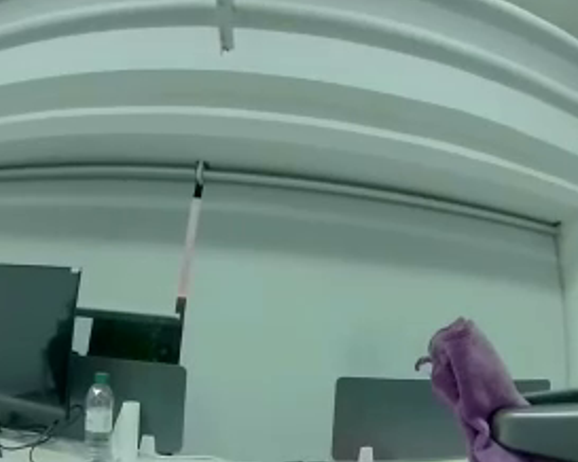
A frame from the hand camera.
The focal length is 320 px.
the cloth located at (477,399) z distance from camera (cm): 16
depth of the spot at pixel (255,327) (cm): 108
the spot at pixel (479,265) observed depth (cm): 125
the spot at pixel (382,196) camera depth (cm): 130
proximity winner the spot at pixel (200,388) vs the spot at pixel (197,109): spot at pixel (200,388)
